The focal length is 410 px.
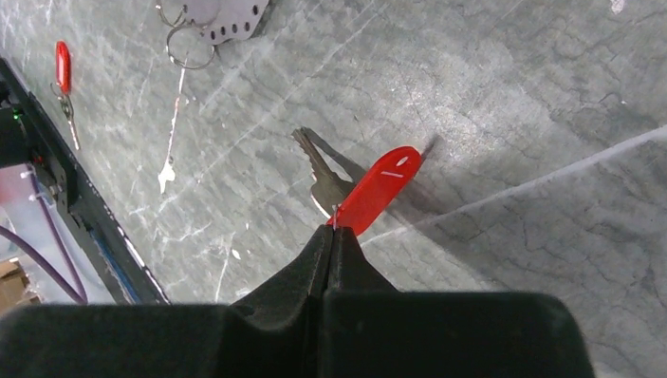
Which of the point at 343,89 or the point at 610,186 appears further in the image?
the point at 343,89

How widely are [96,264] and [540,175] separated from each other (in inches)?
19.06

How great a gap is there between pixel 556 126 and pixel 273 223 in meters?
0.15

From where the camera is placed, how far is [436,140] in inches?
5.60

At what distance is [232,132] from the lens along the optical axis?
0.22m

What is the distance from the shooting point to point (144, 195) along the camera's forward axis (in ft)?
1.09

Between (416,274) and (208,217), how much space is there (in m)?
0.15

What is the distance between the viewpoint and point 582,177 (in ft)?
0.37

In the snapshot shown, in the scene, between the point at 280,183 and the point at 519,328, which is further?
the point at 280,183

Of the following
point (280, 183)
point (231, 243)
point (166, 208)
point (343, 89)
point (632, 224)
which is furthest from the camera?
point (166, 208)

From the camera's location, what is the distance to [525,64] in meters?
0.12

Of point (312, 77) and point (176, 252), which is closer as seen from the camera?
point (312, 77)

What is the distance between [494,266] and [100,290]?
0.49m

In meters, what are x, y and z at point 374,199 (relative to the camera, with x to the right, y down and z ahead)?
(0.015, 0.004, 0.153)

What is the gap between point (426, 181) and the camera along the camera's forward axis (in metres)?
0.15

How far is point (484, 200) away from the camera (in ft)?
0.45

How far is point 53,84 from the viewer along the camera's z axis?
39.9cm

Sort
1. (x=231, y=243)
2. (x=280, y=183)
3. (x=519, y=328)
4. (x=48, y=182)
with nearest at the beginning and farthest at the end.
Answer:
(x=519, y=328) → (x=280, y=183) → (x=231, y=243) → (x=48, y=182)

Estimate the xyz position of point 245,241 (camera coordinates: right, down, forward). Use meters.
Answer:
(-0.052, 0.031, 0.248)

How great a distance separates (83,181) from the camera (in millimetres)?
423

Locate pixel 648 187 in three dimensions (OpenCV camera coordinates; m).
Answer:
(0.083, 0.000, 0.104)

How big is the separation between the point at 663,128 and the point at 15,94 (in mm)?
573

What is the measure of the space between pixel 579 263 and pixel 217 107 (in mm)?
185
